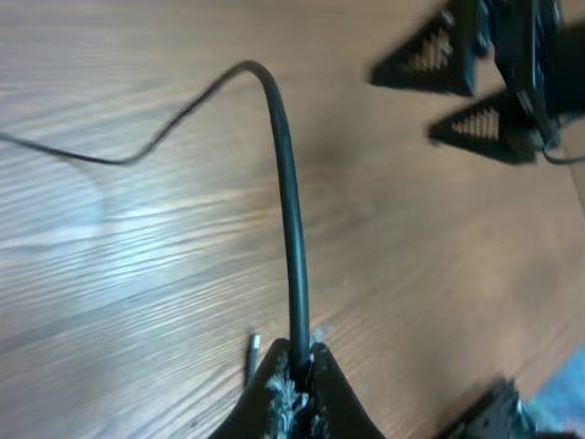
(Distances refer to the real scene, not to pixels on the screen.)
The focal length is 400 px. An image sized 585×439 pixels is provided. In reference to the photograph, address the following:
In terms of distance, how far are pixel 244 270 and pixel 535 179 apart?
59.2 centimetres

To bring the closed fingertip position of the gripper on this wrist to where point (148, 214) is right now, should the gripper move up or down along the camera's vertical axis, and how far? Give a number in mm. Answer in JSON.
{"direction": "up", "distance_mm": 39}

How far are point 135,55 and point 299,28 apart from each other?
209 millimetres

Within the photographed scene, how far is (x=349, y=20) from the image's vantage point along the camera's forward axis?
0.541m

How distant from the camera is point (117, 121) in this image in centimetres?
37.1

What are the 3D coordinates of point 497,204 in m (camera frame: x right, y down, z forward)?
(0.338, -0.025, 0.637)

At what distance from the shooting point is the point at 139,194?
36.9 centimetres

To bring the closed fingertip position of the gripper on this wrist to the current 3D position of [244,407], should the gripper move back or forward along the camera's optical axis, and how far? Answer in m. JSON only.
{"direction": "back", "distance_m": 0.033}

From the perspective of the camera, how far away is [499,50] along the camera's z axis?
0.698 feet

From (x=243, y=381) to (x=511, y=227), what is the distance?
508 millimetres

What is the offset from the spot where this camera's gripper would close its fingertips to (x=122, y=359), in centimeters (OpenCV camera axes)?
(-14.6, 8.5, 24.4)

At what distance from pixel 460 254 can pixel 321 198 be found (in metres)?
0.248

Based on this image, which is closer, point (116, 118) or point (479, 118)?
point (479, 118)

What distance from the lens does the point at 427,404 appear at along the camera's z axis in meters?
0.494

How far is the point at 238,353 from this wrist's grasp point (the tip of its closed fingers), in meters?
0.313

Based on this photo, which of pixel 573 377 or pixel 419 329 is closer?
pixel 419 329

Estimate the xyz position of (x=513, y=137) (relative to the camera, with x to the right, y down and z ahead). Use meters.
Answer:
(0.147, -0.055, 0.257)

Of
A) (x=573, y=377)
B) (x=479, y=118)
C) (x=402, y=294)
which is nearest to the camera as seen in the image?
(x=479, y=118)

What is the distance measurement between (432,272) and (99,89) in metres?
0.449

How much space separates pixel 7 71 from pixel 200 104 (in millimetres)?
162

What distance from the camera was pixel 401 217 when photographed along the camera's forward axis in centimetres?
52.5

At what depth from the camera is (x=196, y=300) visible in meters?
0.377

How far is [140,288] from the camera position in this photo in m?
0.355

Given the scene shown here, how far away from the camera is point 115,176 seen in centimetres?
36.2

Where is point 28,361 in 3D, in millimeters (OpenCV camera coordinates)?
(-203, 109, 308)

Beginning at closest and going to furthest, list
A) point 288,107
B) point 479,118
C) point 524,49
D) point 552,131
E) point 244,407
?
point 244,407
point 524,49
point 552,131
point 479,118
point 288,107

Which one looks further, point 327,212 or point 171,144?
point 327,212
